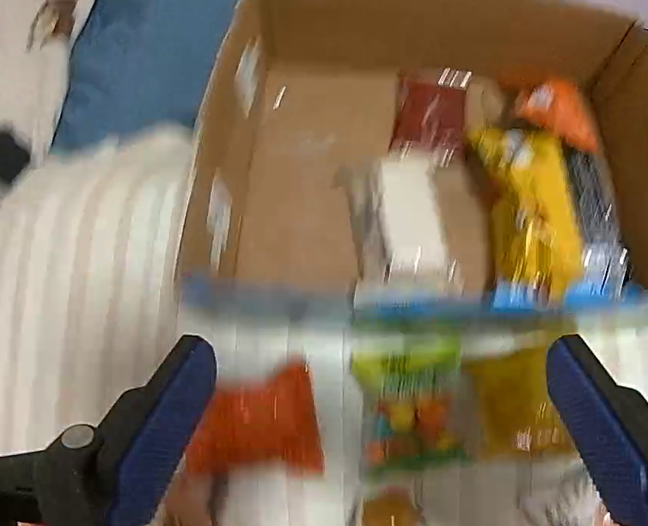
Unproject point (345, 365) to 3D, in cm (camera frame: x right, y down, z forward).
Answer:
(1.4, 7.0, 31.5)

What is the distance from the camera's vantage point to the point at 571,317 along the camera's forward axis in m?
0.26

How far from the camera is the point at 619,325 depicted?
29.1 centimetres

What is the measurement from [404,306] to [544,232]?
13.4cm

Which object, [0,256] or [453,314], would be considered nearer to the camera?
[453,314]

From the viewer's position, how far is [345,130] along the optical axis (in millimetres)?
376

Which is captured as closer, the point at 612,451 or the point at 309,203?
the point at 612,451

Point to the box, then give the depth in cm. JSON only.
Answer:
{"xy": [292, 12], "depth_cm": 33.9}

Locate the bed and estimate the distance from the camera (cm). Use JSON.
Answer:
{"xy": [70, 272], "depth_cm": 32.8}

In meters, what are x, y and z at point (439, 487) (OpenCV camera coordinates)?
(0.073, 0.155, 0.286)

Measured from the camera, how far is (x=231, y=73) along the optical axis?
313mm

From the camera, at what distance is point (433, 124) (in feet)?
1.23

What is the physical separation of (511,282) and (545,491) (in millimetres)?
155

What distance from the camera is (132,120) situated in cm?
84.2

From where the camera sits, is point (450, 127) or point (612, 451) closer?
point (612, 451)

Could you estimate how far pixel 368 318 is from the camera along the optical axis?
10.63 inches

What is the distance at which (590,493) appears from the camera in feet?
0.89

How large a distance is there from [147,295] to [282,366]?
109 mm

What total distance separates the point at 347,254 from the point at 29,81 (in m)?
0.86
